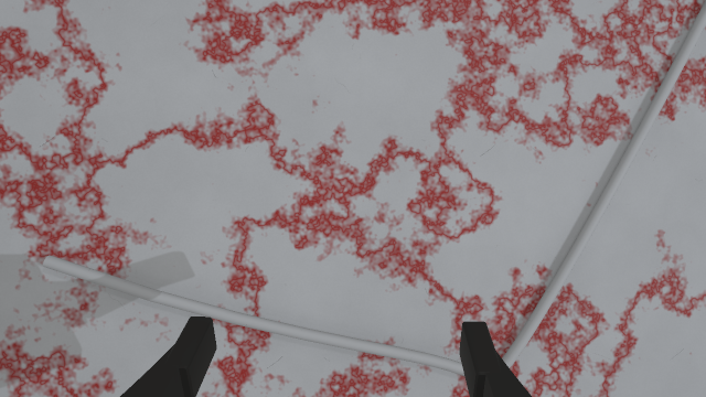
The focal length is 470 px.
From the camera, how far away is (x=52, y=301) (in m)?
0.230

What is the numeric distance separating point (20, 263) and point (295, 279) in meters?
0.132

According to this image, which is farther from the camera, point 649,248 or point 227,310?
point 649,248

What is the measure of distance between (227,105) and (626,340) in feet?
0.809

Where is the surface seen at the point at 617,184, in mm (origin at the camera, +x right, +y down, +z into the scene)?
(140, -7, 250)

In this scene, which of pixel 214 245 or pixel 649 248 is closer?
pixel 214 245

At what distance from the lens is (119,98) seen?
23.2 cm

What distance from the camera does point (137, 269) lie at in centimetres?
23.3

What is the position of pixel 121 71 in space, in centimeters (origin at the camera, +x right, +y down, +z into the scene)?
(-11.3, -6.3, 23.2)

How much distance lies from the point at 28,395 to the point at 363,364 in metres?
0.164

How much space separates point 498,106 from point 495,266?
0.085 meters

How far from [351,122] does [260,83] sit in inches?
1.96

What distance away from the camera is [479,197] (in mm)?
249

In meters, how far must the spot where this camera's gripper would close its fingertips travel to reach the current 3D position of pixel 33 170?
0.181

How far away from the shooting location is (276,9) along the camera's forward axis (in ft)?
0.783

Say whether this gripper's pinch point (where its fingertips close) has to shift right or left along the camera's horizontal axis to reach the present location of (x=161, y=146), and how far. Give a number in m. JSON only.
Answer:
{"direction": "left", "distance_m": 0.090}

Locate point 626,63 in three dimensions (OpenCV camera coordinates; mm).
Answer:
(148, -73, 256)

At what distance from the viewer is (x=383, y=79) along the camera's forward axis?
0.244 metres

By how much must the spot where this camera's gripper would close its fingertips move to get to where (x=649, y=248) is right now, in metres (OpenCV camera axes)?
(0.167, -0.014, 0.117)

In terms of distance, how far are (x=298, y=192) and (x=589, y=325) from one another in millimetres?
173

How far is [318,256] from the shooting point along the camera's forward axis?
24.2 centimetres

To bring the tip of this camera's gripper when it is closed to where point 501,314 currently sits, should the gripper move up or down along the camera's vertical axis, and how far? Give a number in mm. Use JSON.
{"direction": "down", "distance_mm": 21}

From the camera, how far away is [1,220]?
0.227m

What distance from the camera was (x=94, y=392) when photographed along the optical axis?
232 millimetres
